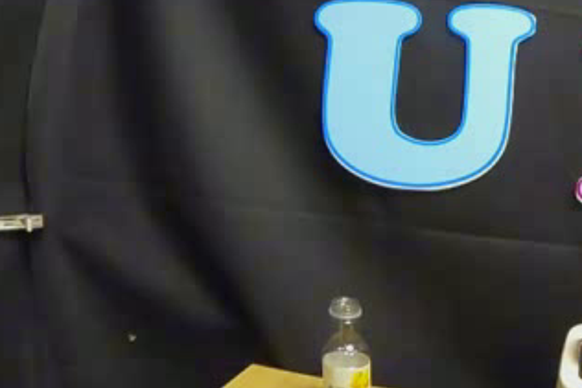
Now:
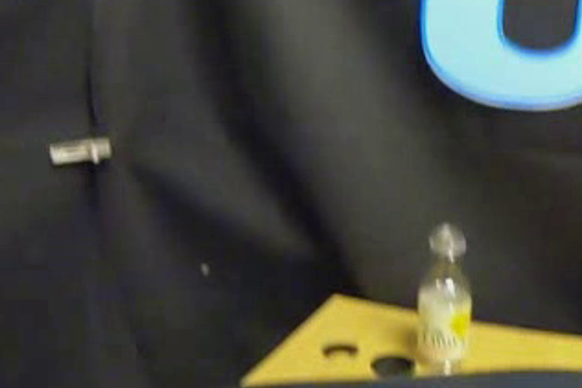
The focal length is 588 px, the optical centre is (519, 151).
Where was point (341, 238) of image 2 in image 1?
[255, 310]
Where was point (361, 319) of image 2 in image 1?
[275, 383]
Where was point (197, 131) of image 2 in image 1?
[123, 208]
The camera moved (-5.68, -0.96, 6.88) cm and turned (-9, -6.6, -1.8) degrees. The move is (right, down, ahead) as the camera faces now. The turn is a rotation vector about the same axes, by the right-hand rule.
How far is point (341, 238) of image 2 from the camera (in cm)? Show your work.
In image 1: (255, 310)
Lens distortion: too large to triangulate
Depth by eye: about 77.2 cm
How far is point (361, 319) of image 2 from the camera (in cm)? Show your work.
In image 1: (275, 383)
Lens distortion: too large to triangulate
Depth by eye: about 75.8 cm
